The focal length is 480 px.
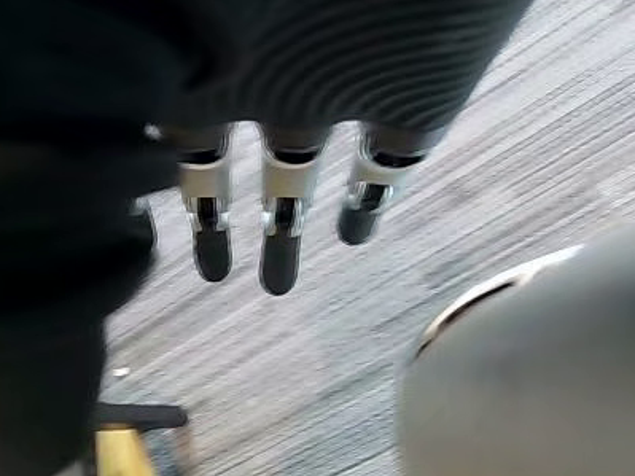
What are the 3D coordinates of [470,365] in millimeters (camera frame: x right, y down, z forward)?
(47, 40, 156)

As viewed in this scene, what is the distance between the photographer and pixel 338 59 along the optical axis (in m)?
0.07

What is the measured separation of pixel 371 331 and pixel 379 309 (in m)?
0.03

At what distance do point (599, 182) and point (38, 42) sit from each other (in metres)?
0.61

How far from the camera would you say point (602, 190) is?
562 millimetres

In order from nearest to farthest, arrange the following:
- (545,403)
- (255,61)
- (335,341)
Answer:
(255,61), (545,403), (335,341)

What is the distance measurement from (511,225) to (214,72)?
1.837 ft

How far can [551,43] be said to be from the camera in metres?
0.62

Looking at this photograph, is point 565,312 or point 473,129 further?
point 473,129

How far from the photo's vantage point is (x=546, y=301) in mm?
148

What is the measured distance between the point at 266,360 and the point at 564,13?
53.2 centimetres

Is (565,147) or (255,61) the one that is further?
(565,147)

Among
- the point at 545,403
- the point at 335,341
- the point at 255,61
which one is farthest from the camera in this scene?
the point at 335,341

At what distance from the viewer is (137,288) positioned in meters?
0.06

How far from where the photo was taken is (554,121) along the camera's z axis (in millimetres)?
596

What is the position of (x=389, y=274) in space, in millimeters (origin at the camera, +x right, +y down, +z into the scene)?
(82, 45, 589)

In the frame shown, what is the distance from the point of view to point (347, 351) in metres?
0.57

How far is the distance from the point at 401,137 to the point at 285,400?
20.42 inches

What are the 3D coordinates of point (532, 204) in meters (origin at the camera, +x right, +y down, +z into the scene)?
(0.229, -0.034, 0.576)

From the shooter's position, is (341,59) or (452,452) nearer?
(341,59)

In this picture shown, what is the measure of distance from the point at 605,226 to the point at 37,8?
603mm

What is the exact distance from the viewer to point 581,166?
0.57m

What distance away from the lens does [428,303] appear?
0.57 m
